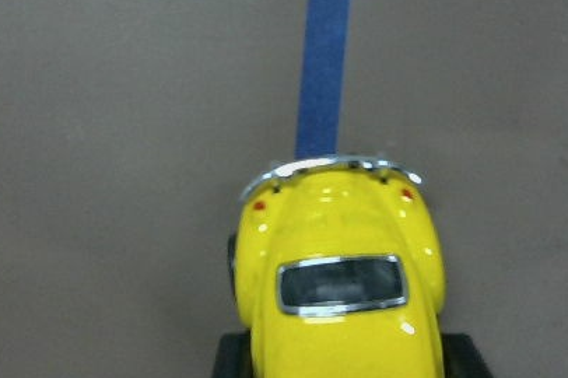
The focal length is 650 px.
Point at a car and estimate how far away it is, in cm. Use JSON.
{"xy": [336, 259], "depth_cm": 13.4}
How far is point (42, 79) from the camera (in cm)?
16.5
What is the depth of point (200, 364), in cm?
17.0
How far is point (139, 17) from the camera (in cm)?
16.3
